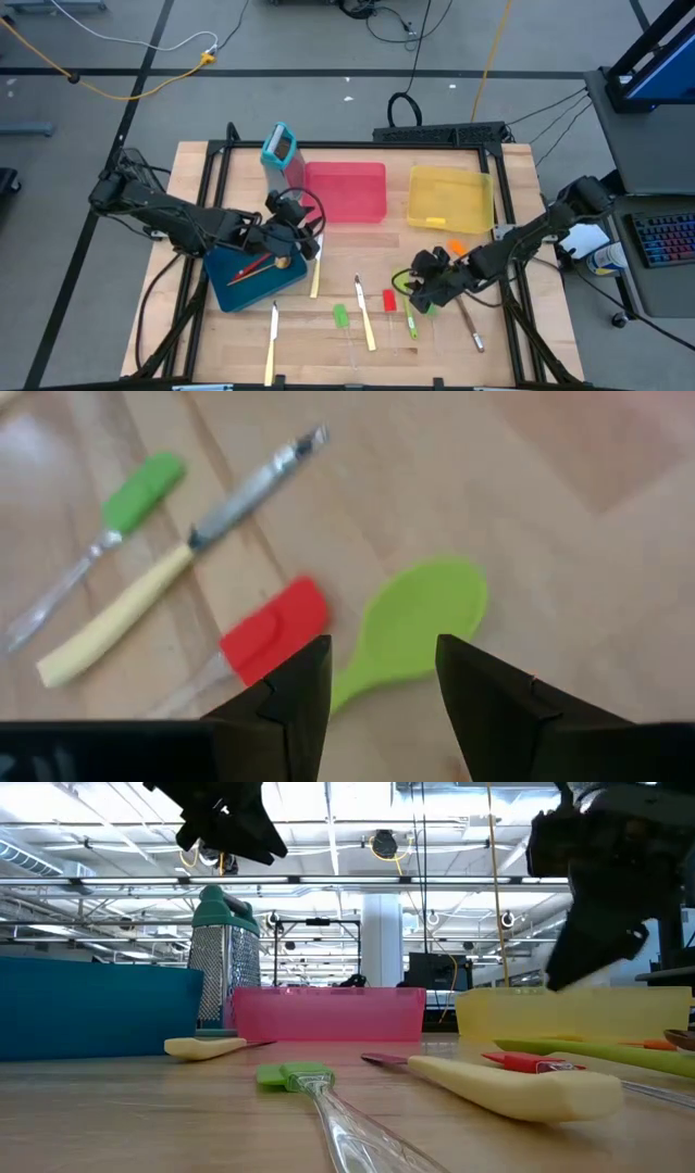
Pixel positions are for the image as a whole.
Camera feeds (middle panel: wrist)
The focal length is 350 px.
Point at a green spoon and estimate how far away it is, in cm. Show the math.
Pixel: (418, 618)
Opposite edges: (371, 601), (434, 671)
Span in pixels = sqrt((434 - 371)**2 + (671 - 601)**2) = 94 px
Actual span ~ 4.0 cm
Distance from the camera = focal length * actual span / span in pixels = 350 * 4.0 / 94 = 14.9 cm
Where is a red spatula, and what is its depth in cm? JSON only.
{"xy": [276, 630], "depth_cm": 17.2}
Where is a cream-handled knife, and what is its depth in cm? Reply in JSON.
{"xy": [119, 612], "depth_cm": 20.1}
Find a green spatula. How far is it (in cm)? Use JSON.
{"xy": [137, 492], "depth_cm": 23.3}
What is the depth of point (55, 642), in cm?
22.4
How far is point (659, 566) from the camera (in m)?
0.14
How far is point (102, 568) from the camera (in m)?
0.23
